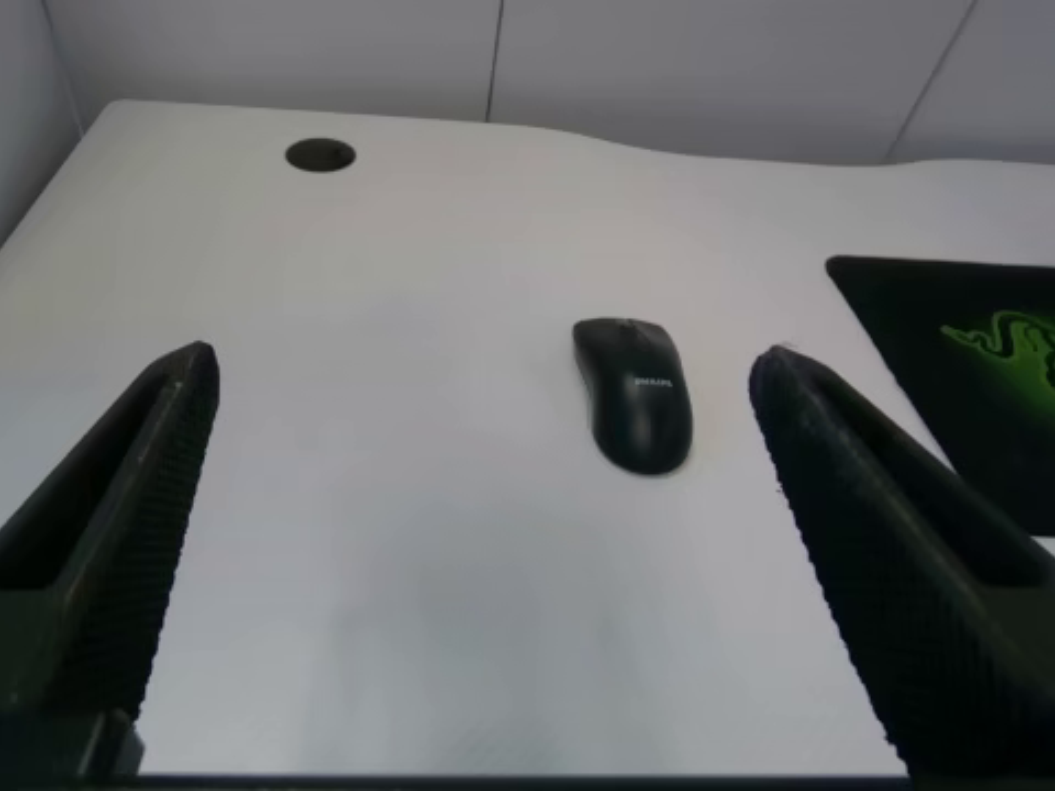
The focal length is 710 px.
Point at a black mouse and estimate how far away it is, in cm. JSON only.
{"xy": [627, 354], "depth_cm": 40.1}
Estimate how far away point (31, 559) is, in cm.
7.8
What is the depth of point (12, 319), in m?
0.435
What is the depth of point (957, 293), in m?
0.525
